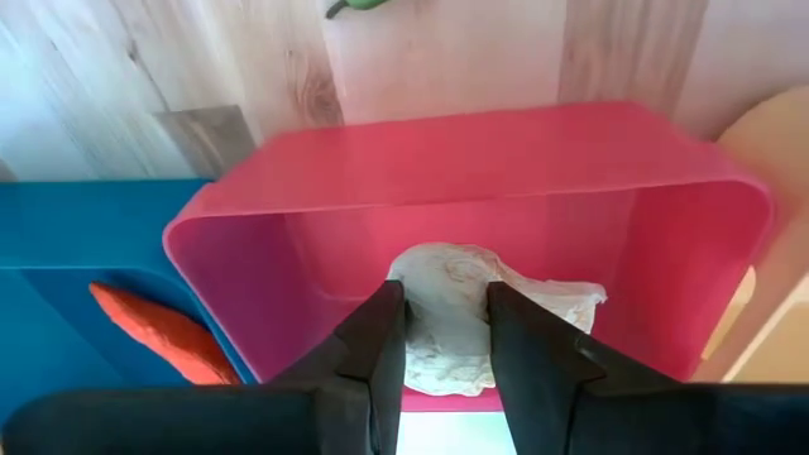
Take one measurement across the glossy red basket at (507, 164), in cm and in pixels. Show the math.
Actual span ≈ 18.0 cm
Edges: (163, 241), (759, 241)
Span in the image = 759 - 163 = 596 px
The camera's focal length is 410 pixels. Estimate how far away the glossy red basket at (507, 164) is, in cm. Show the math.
Distance from the camera = focal length × actual span / span in the image = 410 × 18.0 / 596 = 12.4 cm
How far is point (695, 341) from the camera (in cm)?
15.0
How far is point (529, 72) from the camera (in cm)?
15.6
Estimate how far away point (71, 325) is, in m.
0.29
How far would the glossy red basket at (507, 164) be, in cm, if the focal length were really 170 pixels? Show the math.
Distance from the camera = focal length × actual span / span in the image = 170 × 18.0 / 596 = 5.1 cm
